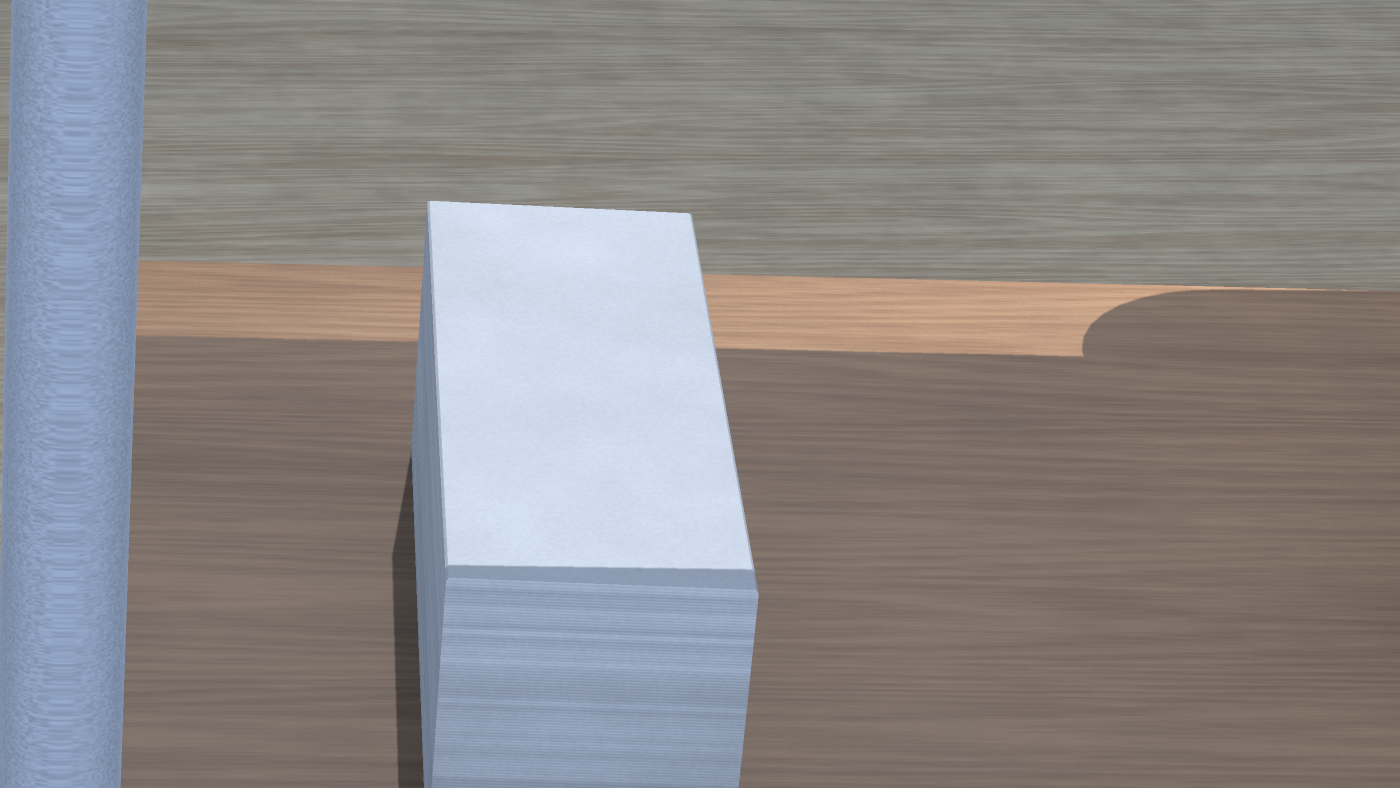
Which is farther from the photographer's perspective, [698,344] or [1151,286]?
[1151,286]

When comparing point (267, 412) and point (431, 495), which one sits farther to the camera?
point (267, 412)

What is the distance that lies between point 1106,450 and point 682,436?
0.465 feet

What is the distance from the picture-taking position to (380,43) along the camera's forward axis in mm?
4238

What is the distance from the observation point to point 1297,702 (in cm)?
74.8

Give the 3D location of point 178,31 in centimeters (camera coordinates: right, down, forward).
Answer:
(-48.7, -33.8, 422.2)

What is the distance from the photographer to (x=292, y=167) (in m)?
3.960

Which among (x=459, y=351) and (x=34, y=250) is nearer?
(x=34, y=250)

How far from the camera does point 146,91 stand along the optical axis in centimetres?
408.6

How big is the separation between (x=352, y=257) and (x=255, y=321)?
2.966 m

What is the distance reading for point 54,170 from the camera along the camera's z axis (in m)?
0.511

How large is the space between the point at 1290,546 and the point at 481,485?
0.582 ft

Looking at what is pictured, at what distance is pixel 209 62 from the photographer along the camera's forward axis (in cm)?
416.0

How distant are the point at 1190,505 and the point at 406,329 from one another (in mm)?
151

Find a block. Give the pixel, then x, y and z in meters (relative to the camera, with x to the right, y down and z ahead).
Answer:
(575, 506), at (-0.019, 0.017, 0.683)

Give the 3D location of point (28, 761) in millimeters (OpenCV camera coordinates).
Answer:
(-81, 44, 545)

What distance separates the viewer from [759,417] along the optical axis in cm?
82.7

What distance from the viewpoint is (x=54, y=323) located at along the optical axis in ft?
1.703
